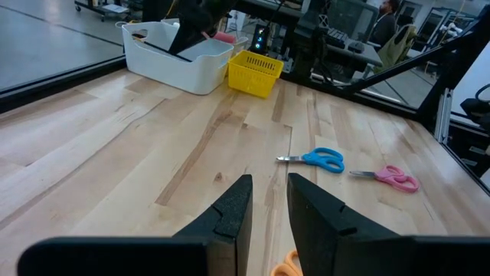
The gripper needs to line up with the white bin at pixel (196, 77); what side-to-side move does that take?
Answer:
10.6 cm left
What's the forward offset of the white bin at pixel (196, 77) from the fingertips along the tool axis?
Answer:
37.5 cm
